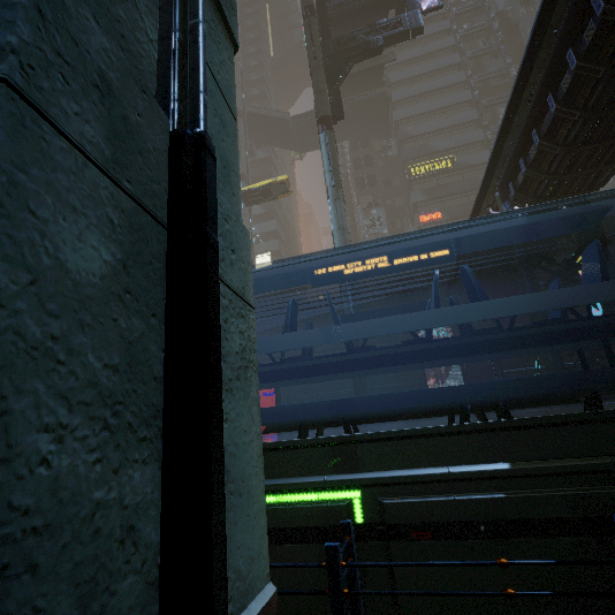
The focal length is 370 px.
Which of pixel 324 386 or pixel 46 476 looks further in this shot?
pixel 324 386

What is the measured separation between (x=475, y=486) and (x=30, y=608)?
13.3 feet

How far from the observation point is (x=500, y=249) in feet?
61.3

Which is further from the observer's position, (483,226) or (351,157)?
(351,157)

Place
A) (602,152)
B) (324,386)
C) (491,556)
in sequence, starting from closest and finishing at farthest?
1. (491,556)
2. (602,152)
3. (324,386)

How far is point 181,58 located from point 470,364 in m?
28.3

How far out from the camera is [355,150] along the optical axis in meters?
49.4

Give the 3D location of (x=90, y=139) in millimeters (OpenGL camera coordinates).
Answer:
(-757, 577, -1279)

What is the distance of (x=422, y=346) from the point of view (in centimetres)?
512

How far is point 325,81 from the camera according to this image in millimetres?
23677

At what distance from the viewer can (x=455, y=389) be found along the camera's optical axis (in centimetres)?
436

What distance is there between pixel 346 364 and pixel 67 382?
15.5 feet

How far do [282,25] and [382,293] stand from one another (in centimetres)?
6068

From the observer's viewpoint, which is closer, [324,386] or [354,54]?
[354,54]

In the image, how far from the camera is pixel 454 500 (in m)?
3.80

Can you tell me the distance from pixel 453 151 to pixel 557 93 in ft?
120

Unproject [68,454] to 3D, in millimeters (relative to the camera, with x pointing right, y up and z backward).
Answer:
(-645, -398, -939)

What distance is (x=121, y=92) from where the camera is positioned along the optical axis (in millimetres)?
1527

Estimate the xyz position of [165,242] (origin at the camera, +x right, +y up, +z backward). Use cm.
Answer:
(-64, 29, -164)

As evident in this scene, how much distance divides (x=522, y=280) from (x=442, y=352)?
1263cm

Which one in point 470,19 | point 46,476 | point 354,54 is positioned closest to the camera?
point 46,476

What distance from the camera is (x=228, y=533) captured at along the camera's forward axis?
171 cm

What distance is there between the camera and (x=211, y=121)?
8.79 feet
